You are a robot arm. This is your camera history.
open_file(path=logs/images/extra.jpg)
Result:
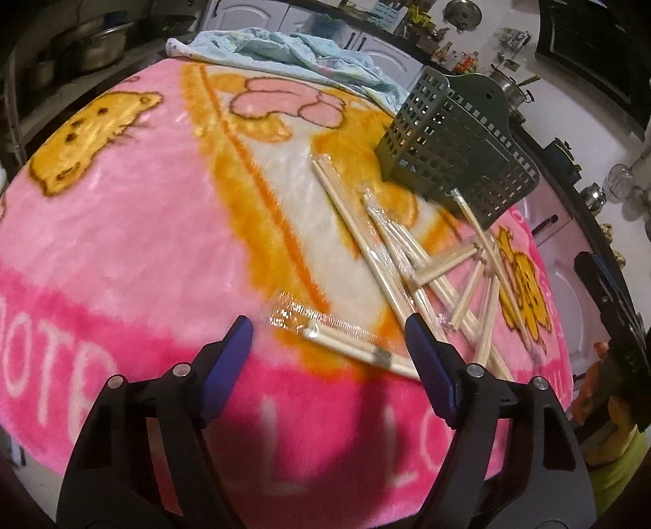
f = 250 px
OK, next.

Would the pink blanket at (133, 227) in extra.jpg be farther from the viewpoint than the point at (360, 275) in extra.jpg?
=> no
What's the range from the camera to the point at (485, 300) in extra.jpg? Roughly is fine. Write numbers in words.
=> two hundred one millimetres
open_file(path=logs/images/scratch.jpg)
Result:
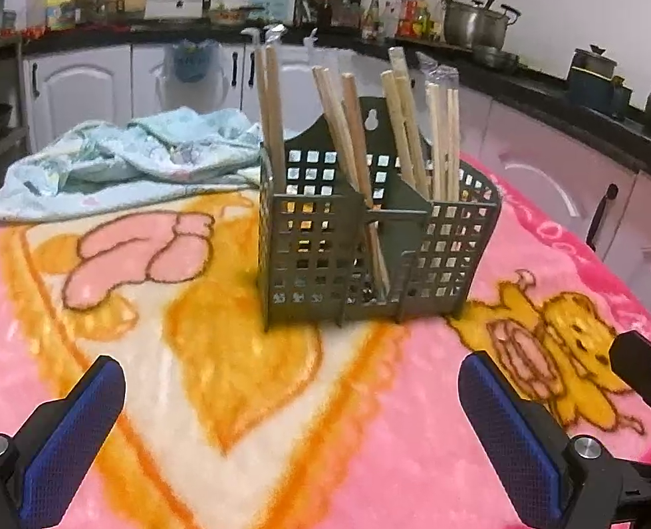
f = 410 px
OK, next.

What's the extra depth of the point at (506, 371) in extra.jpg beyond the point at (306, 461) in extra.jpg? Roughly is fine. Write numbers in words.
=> eighty millimetres
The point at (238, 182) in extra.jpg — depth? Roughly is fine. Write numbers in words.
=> one hundred fifty-eight millimetres
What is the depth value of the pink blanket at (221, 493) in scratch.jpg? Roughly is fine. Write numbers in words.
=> one hundred eighty-nine millimetres
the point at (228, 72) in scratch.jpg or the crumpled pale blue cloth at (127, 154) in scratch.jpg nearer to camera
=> the crumpled pale blue cloth at (127, 154) in scratch.jpg
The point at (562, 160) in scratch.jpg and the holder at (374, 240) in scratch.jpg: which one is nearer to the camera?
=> the holder at (374, 240) in scratch.jpg
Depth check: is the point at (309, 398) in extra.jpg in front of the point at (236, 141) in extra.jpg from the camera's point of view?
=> yes
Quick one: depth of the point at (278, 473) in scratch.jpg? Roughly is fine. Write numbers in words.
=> two hundred five millimetres
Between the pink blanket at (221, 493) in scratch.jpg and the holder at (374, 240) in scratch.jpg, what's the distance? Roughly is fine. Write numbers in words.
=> one hundred ninety-four millimetres
